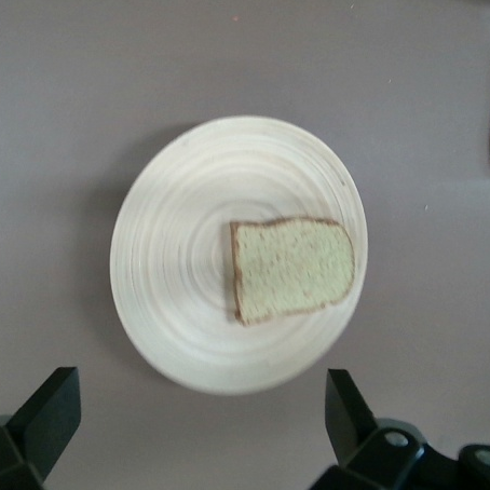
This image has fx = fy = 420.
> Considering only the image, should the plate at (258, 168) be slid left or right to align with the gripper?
left
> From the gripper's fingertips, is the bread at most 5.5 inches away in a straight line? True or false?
false
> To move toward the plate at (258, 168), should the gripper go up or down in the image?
up
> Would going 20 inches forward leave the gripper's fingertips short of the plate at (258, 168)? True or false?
false
